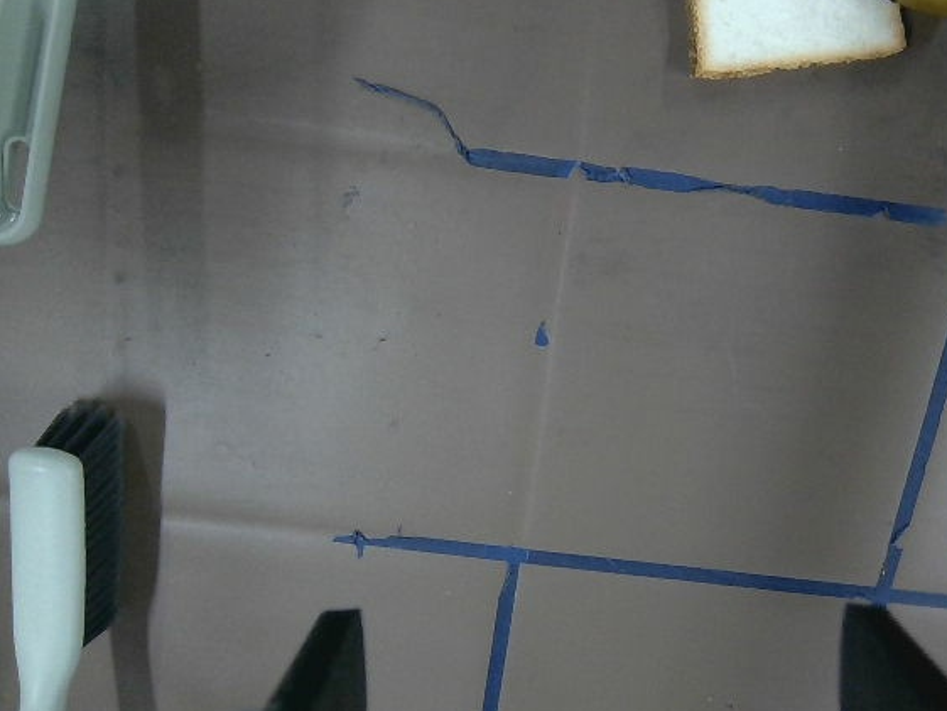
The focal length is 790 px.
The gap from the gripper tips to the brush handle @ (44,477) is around 0.372 m.
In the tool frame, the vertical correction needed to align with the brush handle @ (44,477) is 0.041 m down.
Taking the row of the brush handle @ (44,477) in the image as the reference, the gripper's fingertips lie below it.
